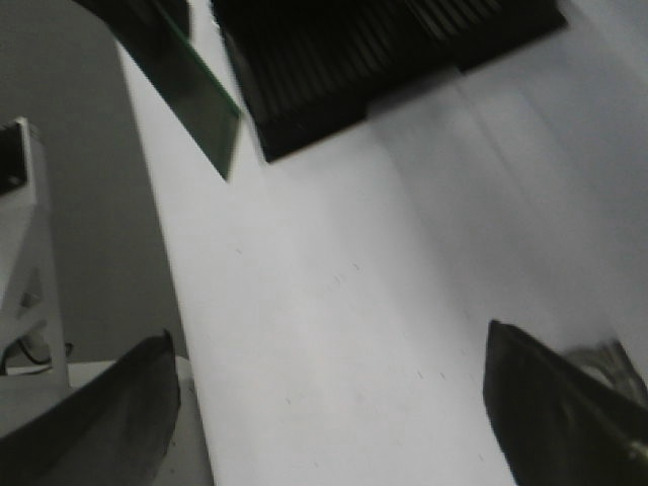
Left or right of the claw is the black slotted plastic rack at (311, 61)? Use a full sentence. To center on the black slotted plastic rack, the arm must translate left.
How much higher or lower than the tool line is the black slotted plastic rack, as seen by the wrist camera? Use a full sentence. In the gripper frame, the vertical correction needed to align with the black slotted plastic rack is 2.3 inches up.
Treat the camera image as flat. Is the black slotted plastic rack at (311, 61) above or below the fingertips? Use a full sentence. In the camera image, the black slotted plastic rack at (311, 61) is above the fingertips.
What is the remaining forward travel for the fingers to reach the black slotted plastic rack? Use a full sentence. The black slotted plastic rack lies ahead of the gripper tips, along the gripper axis, by 13.5 inches.
